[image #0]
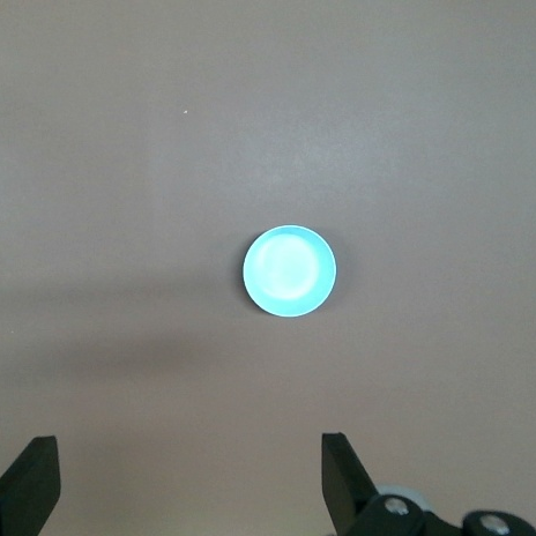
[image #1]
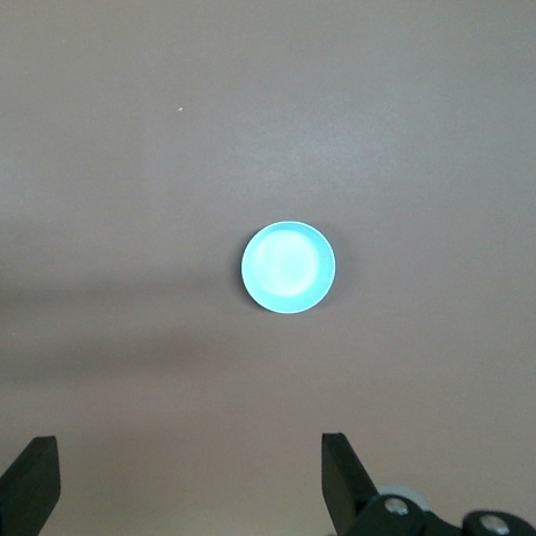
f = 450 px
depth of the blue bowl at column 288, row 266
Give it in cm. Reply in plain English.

It's 61.3 centimeters away.

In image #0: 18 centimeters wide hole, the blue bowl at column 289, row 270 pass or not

Yes

